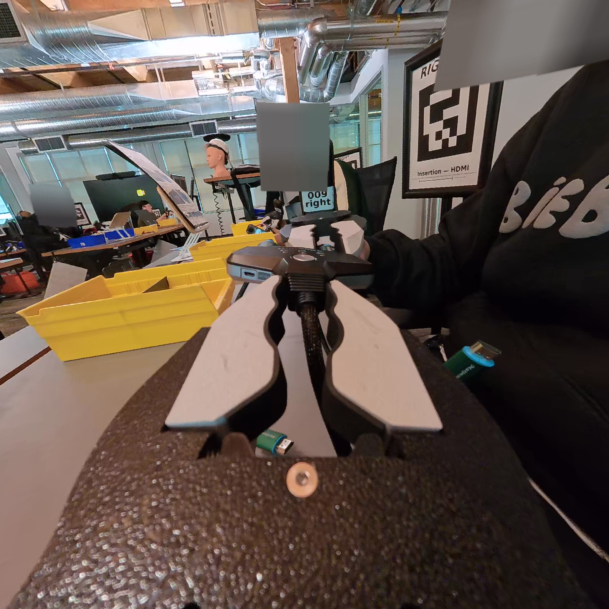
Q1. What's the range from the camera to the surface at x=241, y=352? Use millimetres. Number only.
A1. 83

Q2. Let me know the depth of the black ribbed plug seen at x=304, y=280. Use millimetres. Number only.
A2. 135

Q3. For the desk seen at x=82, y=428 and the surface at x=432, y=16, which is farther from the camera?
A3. surface at x=432, y=16

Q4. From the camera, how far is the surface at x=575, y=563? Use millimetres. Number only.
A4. 178

